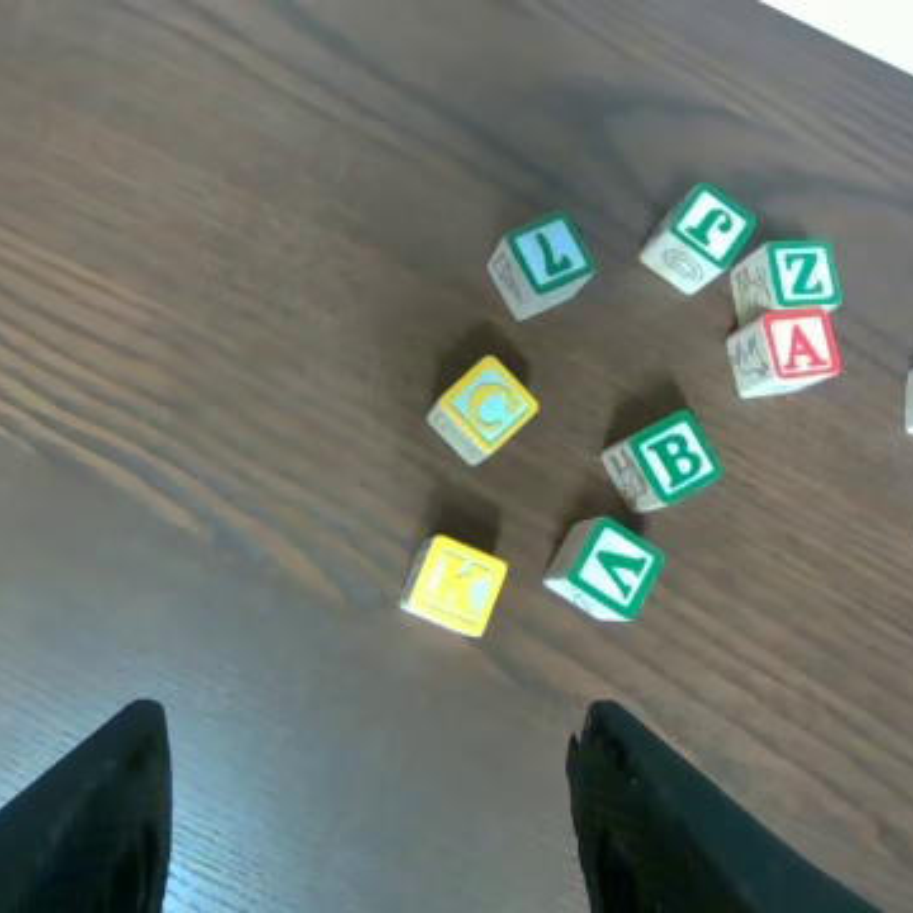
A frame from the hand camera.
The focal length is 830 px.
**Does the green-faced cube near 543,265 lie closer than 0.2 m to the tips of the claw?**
no

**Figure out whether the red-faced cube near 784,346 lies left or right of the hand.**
right

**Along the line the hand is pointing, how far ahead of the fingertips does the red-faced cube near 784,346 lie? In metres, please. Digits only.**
0.25

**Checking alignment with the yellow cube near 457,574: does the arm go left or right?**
right

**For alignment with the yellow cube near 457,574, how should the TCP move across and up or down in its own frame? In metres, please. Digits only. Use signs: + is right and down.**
(0.03, 0.10)

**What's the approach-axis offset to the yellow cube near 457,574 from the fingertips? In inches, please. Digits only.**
7

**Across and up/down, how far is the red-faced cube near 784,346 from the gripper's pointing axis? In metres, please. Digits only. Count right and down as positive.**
(0.17, 0.04)

